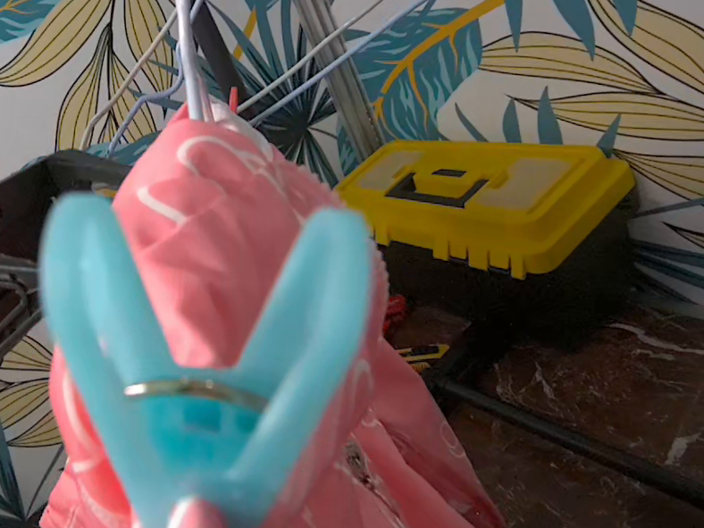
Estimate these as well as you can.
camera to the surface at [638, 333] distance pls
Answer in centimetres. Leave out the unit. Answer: 81.0
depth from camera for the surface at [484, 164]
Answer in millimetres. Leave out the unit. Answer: 845
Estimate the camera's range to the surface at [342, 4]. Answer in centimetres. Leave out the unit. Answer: 91.9
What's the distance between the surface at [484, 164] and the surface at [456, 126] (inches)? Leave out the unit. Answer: 4.3
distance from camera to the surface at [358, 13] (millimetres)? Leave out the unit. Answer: 912
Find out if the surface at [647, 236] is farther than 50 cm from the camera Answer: yes
